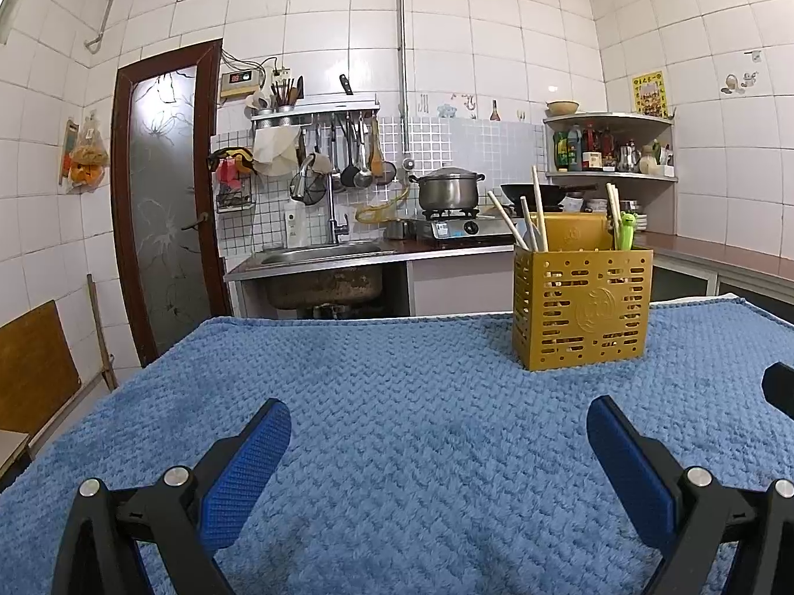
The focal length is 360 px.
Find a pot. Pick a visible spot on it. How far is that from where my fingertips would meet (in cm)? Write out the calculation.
Where the fingertips would meet: pixel (435, 395), depth ≈ 13.1 cm
Pot: pixel (448, 188), depth ≈ 134.1 cm
Forward = object depth - fingertip depth = 134.1 - 13.1 = 121.0 cm
Right of the fingertips ≈ 4.6 cm
Down from the fingertips ≈ -46.9 cm
Straight-line distance = √(forward² + right² + down²) = √(121.0² + 4.6² + (-46.9)²) = 129.9 cm
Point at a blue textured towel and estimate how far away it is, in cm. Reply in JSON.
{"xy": [438, 530], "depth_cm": 18.3}
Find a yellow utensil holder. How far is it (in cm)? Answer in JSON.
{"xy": [581, 304], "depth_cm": 35.7}
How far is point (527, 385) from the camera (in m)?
0.344
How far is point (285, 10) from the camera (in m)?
1.239
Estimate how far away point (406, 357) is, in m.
0.422
